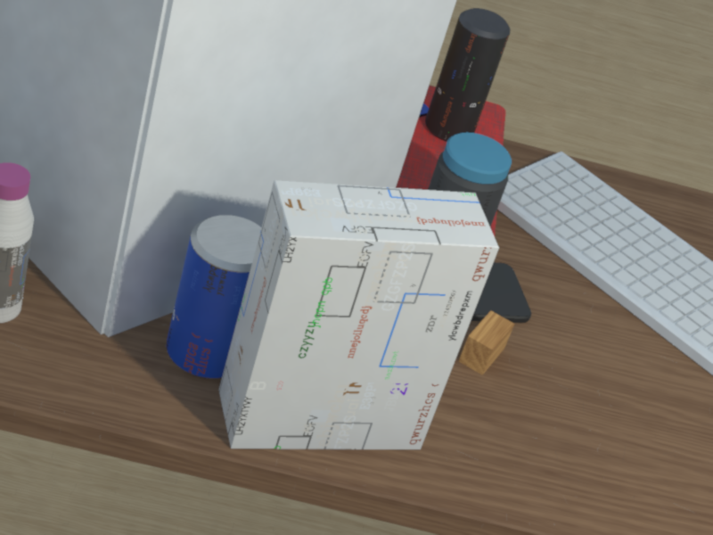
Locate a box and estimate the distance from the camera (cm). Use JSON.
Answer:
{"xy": [353, 316], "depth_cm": 110.9}

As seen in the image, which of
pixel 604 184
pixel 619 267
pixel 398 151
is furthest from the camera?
pixel 604 184

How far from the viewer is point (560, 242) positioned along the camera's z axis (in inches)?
57.71

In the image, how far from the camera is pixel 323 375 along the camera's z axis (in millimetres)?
1143

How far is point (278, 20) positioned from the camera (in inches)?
44.64

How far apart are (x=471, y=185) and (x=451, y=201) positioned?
0.268 meters

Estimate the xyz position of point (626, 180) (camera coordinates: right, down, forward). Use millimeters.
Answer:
(282, -91, 1606)

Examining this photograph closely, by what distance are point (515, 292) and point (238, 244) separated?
33.1 centimetres

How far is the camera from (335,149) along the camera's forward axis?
129.3 cm

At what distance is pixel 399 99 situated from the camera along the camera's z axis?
131.3 centimetres

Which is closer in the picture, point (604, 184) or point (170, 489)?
point (604, 184)

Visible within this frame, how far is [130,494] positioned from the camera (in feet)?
7.396

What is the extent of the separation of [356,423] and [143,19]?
1.144 feet

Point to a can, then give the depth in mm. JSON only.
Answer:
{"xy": [211, 293], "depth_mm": 1168}

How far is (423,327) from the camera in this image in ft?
3.715

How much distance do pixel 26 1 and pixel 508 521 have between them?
0.545 meters

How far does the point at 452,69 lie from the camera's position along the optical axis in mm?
1531

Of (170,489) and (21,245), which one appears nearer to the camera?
(21,245)

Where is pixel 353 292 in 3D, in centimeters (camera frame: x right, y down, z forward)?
(-0.2, 1.7, 109.3)
